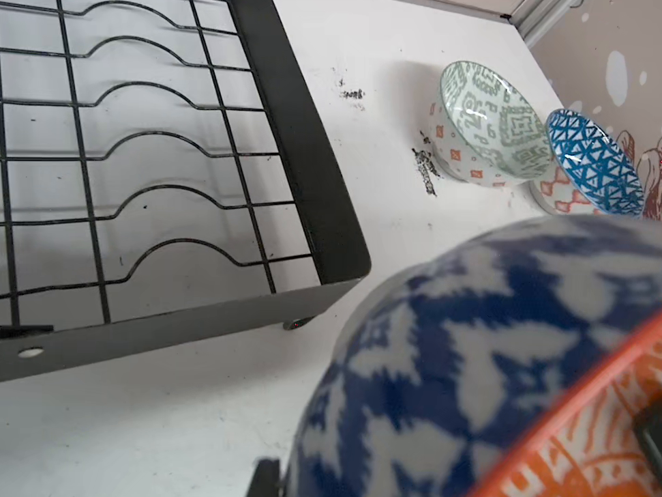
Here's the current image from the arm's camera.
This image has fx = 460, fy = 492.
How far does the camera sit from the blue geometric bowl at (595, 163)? 48.9 cm.
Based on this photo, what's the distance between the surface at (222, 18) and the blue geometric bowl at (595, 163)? 39.4 cm.
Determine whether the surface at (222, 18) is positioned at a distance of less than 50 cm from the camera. Yes.
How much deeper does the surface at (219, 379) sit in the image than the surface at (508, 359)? 19.7 cm.
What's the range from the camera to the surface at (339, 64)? 42.5 cm.
